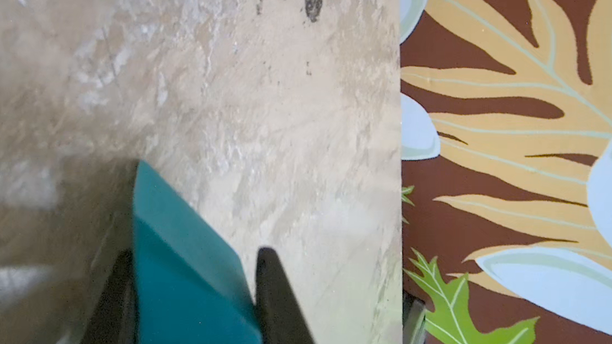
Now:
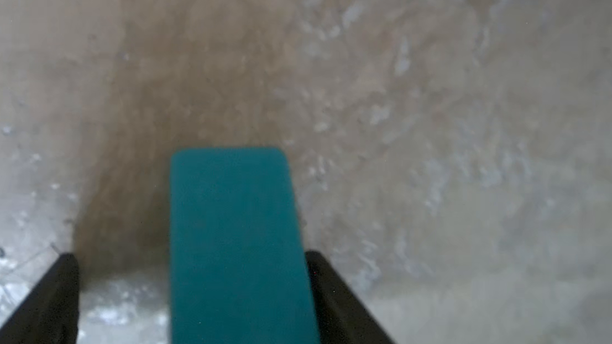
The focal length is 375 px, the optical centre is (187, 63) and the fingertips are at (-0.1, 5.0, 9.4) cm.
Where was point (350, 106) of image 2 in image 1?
[129, 143]
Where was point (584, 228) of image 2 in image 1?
[268, 181]
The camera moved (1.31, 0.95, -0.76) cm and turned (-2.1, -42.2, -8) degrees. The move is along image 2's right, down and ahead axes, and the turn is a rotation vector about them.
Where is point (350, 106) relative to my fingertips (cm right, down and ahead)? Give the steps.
Same point in image 1: (129, 143)
Lens distortion: small
With the camera's turn undone = (129, 143) rotated by (2.1, 42.2, 8) degrees = (420, 152)
Disparity in x = 420 - 350 = 70 px
Pixels from centre = 420 - 187 = 233 px
Depth = (focal length * move right - pixels from centre * move ahead) / disparity = (375 * 1.31 - 233 * (-0.76)) / 70 = (491.25 - (-177.08)) / 70 = 668.33 / 70 = 9.5 cm
Right of the camera = (x - centre x) * depth / focal length = (350 - 187) * 9.5 / 375 = 4.1 cm
Down from the camera = (y - centre y) * depth / focal length = (106 - 63) * 9.5 / 375 = 1.1 cm
From the fingertips = (right, down, depth) - fingertips = (4.1, 1.1, 9.5) - (-0.1, 5.0, 9.4) = (4.2, -3.9, 0.1) cm
Between the fingers? no
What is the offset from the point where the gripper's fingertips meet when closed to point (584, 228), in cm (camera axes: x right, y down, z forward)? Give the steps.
Same point in image 1: (268, 181)
Lens distortion: small
With the camera's turn undone = (268, 181) rotated by (2.1, 42.2, 8) degrees = (665, 278)
Disparity in x = 665 - 584 = 81 px
Pixels from centre = 665 - 187 = 478 px
Depth = (focal length * move right - pixels from centre * move ahead) / disparity = (375 * 1.31 - 478 * (-0.76)) / 81 = (491.25 - (-363.28)) / 81 = 854.53 / 81 = 10.5 cm
Right of the camera ~ 11.2 cm
Down from the camera ~ 4.4 cm
From the fingertips = (right, down, depth) - fingertips = (11.2, 4.4, 10.5) - (-0.1, 5.0, 9.4) = (11.3, -0.6, 1.1) cm
Between the fingers? no
